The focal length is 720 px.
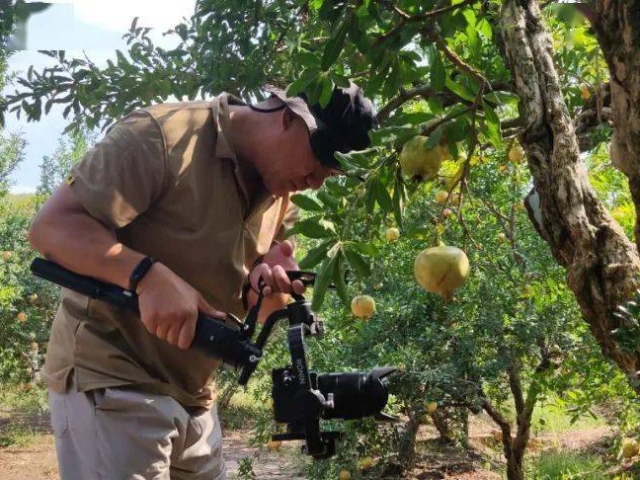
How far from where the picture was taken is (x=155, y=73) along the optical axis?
2.45m

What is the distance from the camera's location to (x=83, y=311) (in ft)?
5.11

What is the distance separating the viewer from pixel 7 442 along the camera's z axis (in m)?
7.01

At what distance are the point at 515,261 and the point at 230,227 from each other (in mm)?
2746

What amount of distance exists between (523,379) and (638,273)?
3668mm

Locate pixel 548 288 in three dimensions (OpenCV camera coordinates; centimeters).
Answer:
(112, 24, 353)

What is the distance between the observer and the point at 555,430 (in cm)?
702

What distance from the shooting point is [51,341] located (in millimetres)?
1645

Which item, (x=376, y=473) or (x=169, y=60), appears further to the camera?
(x=376, y=473)

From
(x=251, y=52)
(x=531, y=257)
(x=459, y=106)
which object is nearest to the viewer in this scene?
(x=459, y=106)

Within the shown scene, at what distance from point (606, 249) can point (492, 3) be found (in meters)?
0.56

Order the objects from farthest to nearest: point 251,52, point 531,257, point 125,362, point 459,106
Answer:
point 531,257, point 251,52, point 125,362, point 459,106

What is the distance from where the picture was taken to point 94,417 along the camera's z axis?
4.97 feet

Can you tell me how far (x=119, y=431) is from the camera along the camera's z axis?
1.50 meters

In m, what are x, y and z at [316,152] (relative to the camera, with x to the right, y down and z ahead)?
(-0.01, -0.21, 1.69)

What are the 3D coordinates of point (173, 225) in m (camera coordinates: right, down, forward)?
(-0.33, -0.03, 1.63)

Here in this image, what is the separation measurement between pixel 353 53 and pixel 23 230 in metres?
6.72

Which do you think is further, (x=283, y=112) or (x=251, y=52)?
(x=251, y=52)

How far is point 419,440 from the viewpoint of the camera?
607 cm

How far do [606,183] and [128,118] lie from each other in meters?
2.69

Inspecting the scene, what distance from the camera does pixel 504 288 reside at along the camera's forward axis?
402 centimetres

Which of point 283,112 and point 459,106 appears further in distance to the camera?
point 283,112

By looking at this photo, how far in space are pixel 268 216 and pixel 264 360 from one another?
3.49 meters
